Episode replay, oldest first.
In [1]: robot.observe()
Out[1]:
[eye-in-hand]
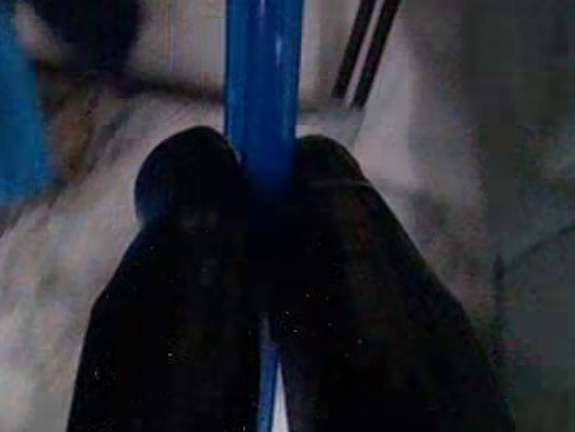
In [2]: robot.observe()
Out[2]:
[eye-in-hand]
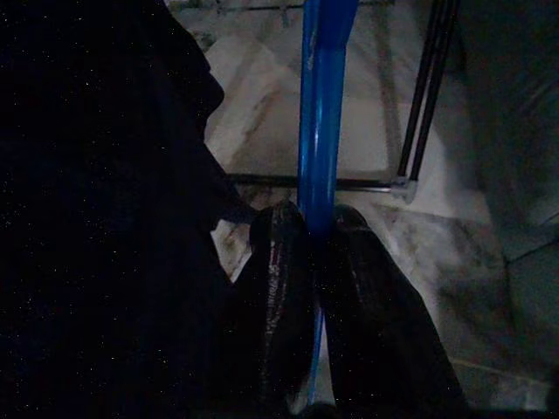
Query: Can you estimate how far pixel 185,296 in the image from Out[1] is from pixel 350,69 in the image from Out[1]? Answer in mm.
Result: about 750 mm
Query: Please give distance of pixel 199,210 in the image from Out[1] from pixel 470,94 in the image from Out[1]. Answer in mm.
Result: about 817 mm
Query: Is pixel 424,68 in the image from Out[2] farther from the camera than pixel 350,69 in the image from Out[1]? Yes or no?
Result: no
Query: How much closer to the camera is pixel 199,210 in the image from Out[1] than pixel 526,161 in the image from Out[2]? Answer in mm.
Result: 454 mm
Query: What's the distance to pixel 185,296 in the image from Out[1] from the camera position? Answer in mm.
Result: about 65 mm
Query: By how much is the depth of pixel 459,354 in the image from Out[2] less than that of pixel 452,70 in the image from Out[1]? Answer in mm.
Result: 237 mm
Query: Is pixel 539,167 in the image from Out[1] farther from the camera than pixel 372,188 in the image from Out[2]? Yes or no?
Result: no
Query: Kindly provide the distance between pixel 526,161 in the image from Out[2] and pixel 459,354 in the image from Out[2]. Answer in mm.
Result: about 384 mm
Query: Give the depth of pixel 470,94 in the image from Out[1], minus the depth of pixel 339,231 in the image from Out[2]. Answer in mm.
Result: 765 mm
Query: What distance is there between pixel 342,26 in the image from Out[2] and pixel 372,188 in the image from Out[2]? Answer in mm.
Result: about 768 mm
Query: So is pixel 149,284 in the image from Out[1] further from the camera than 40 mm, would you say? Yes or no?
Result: yes
